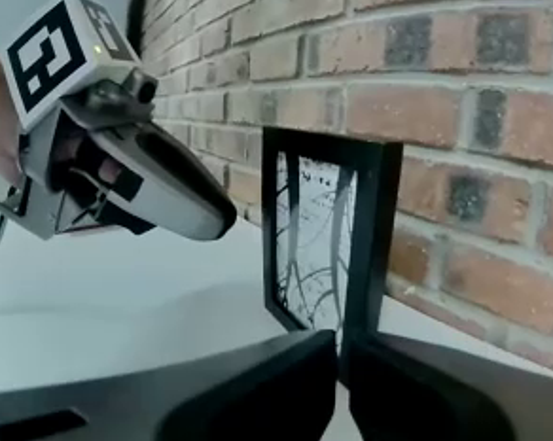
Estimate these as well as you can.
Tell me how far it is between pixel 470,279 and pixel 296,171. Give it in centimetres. Approximately 15.7cm.
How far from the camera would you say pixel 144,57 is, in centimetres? That's 89.7cm.
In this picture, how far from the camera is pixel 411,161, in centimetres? It's roughly 21.1cm from the lens.
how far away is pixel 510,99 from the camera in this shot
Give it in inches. I'd say 5.4in.
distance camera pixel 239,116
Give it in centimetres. 42.0cm, roughly.
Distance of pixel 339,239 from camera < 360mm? yep
